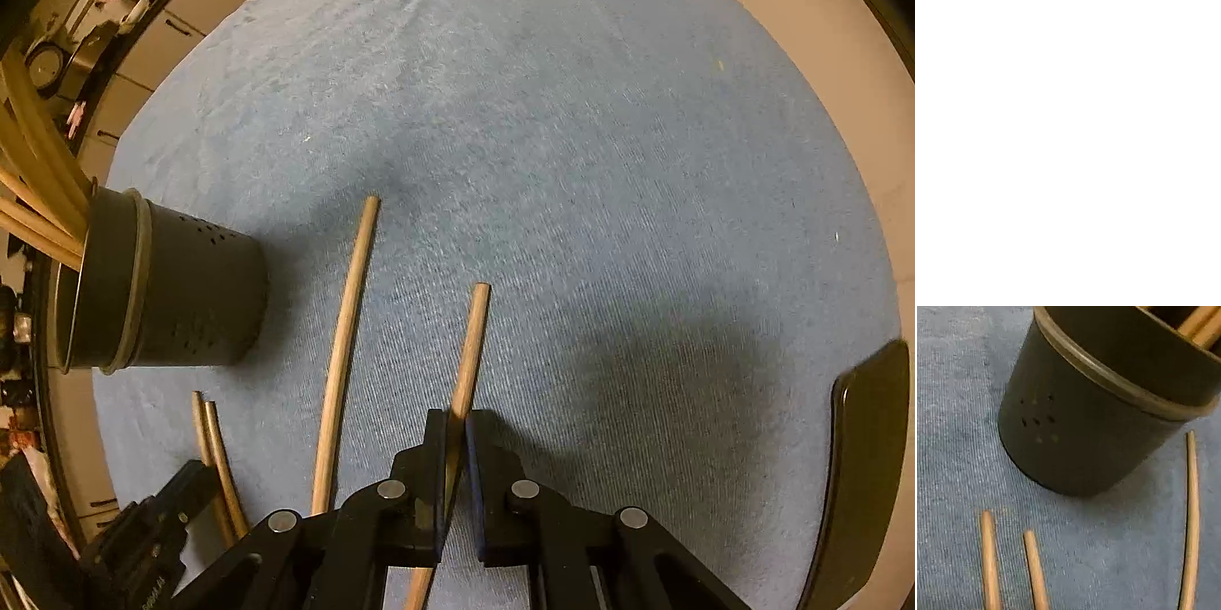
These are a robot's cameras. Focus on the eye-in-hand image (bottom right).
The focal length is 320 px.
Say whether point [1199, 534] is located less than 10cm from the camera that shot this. Nope.
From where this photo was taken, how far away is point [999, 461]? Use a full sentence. Seen from the camera, point [999, 461] lies at a depth of 15.0cm.
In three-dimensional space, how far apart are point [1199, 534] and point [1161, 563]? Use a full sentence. Measured point to point, point [1199, 534] and point [1161, 563] are 4.0cm apart.
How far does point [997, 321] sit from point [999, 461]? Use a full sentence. The distance from point [999, 461] to point [997, 321] is 11.3cm.
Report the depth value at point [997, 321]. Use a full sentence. Point [997, 321] appears at a camera distance of 20.6cm.
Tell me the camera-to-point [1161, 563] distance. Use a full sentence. Measured from the camera, point [1161, 563] is 16.1cm away.
